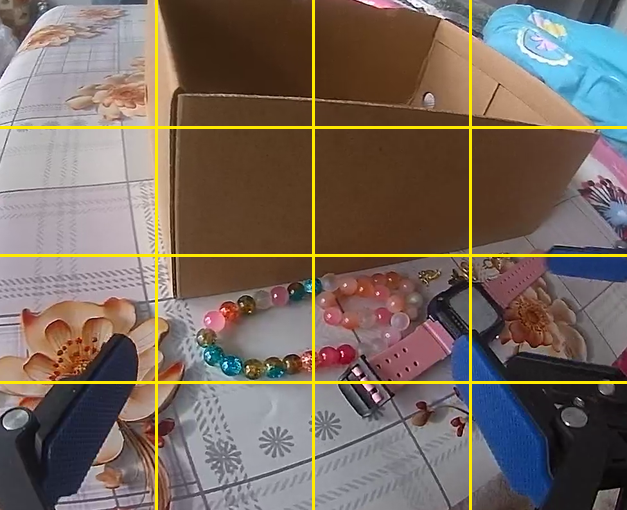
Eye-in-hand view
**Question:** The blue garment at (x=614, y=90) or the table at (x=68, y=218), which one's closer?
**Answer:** the table

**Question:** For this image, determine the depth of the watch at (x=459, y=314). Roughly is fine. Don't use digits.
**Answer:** twenty-one centimetres

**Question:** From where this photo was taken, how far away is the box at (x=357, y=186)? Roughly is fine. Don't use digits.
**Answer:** seventeen centimetres

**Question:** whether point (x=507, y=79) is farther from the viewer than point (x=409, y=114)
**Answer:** yes

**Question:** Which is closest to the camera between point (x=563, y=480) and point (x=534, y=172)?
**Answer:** point (x=563, y=480)

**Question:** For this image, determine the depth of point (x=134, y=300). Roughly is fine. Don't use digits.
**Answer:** eighteen centimetres

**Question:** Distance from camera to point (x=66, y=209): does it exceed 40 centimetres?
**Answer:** no

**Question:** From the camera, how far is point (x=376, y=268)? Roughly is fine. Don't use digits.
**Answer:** twenty-four centimetres

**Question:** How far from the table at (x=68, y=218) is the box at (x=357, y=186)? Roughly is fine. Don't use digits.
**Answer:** seventeen centimetres

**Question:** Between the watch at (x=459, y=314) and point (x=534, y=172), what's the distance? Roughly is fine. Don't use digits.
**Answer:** eleven centimetres

